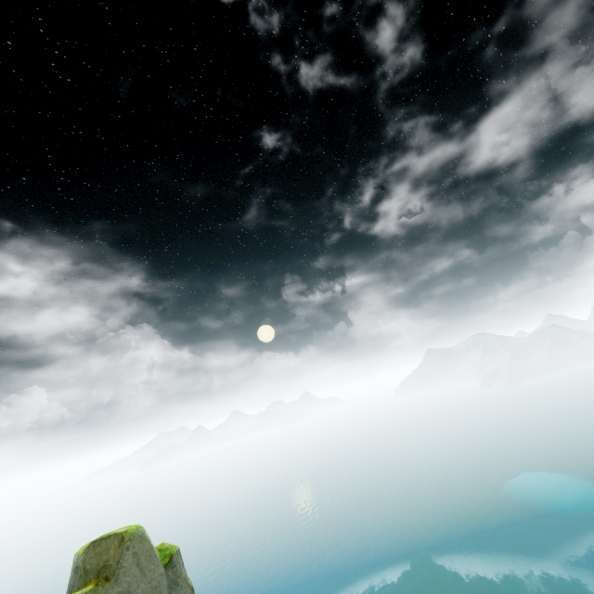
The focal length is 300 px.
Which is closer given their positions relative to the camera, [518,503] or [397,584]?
[397,584]

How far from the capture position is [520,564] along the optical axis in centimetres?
6056

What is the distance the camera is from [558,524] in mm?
64812

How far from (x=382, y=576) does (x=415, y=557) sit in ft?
56.2

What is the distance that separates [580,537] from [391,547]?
41.8m

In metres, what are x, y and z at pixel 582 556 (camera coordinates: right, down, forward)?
(55.88, 50.80, 58.16)

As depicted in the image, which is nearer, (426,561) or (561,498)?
(561,498)

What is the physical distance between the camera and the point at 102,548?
9.98 m

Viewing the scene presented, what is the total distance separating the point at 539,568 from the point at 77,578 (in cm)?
8581

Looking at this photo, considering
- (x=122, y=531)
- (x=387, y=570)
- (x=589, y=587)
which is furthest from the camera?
(x=387, y=570)

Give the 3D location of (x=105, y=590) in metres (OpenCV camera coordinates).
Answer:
(-5.82, 8.92, 9.02)

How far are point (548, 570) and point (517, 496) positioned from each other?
21.1 meters

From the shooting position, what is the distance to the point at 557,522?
65.3 meters

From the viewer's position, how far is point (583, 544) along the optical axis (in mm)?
59594

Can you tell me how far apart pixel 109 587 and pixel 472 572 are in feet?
281

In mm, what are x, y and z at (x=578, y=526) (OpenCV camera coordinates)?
(59129, 48219, 62344)

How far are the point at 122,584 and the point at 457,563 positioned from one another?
292ft

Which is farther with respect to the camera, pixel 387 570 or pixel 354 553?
pixel 354 553

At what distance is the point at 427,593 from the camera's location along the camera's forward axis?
59250mm

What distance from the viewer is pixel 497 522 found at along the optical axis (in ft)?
255

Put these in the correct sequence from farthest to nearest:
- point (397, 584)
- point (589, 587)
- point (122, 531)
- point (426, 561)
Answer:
point (426, 561) → point (397, 584) → point (589, 587) → point (122, 531)

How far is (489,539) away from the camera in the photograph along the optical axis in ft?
236

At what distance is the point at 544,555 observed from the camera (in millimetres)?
62344
